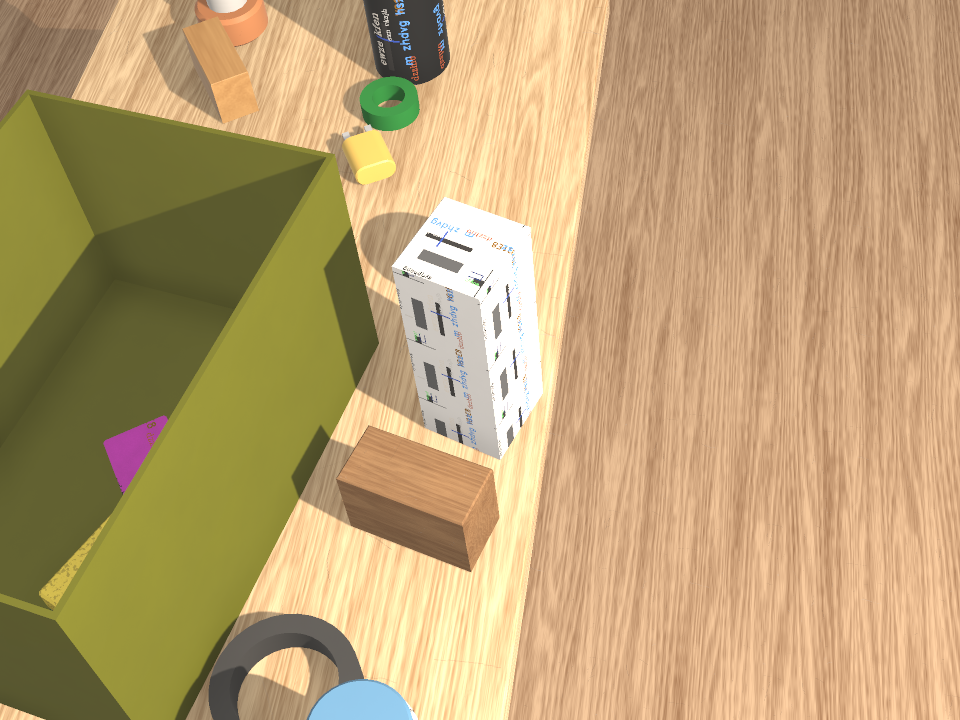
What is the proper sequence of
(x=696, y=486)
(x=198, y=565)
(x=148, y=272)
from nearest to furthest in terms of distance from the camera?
(x=198, y=565) < (x=148, y=272) < (x=696, y=486)

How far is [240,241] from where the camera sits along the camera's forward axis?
1.064 metres

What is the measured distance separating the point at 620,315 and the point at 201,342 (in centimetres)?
99.2

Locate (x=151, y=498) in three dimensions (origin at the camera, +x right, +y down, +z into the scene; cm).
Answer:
(-20.0, 8.4, 80.8)

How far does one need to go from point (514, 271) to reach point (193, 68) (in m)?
0.586

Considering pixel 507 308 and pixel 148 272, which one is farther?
pixel 148 272

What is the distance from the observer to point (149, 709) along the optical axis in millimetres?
872

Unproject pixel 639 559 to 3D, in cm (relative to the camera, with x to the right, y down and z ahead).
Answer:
(21.2, 26.5, 176.2)

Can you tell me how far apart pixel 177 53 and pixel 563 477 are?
802mm

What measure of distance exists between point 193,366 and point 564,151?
1.298 feet

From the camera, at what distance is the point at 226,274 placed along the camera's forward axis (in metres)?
1.110

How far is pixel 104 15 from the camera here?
256.0cm

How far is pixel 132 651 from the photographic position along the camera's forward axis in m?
0.831

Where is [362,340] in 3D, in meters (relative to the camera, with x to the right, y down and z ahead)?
(-0.096, -0.016, 1.079)

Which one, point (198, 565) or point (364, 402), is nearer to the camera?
point (198, 565)

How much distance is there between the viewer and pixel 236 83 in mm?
1270

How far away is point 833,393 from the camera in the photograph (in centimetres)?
189.5

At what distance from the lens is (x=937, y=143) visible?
2.173m

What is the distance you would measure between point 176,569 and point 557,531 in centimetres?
98.8

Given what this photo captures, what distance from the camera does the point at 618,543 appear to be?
1.779m

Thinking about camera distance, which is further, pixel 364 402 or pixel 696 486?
pixel 696 486

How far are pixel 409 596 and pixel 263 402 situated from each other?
0.592 ft

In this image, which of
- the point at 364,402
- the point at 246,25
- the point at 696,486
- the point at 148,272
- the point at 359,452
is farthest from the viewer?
the point at 696,486
